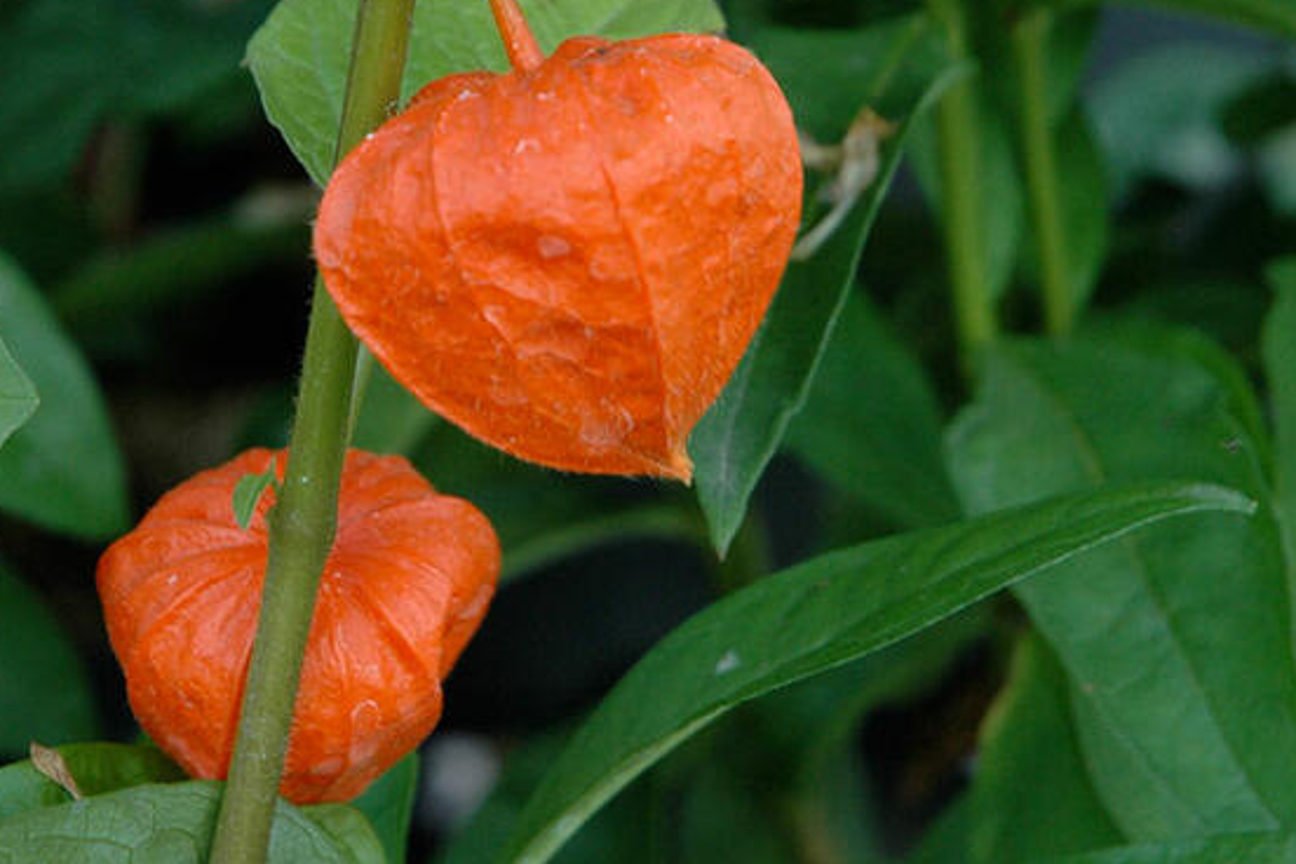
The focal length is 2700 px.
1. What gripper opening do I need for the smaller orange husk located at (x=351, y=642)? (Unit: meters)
About 0.042 m
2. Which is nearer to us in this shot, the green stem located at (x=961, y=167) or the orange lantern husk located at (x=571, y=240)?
The orange lantern husk
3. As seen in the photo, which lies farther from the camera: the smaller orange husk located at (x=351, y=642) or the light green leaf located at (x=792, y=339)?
The light green leaf
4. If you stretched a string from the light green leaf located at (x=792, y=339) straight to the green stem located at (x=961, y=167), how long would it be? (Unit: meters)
About 0.111 m
